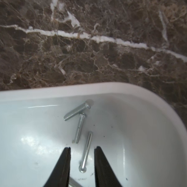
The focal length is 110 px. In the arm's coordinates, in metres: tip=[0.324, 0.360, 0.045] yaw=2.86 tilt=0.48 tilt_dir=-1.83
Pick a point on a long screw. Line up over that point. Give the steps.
Long screw: pixel (86, 150)
Where the gripper would land: (81, 140)
Offset right in the image ≈ 0.006 m
Offset up in the image ≈ -0.012 m
Image right, in the arm's axes = (cos(yaw), sin(yaw)) = (cos(2.86), sin(2.86)) = (-0.961, 0.278)
Image up, in the arm's axes = (-sin(yaw), cos(yaw)) = (-0.278, -0.961)
Move = offset right × image right + offset up × image up = 0.006 × (-0.961, 0.278) + (-0.012) × (-0.278, -0.961) = (-0.002, 0.013) m
New position = tip + move = (0.324, 0.360) + (-0.002, 0.013) = (0.322, 0.373) m
Distance to move = √((-0.002)² + 0.013²) = 0.013 m
Lined up to begin with (within 0.02 m)? 0.013 < 0.02, so yes
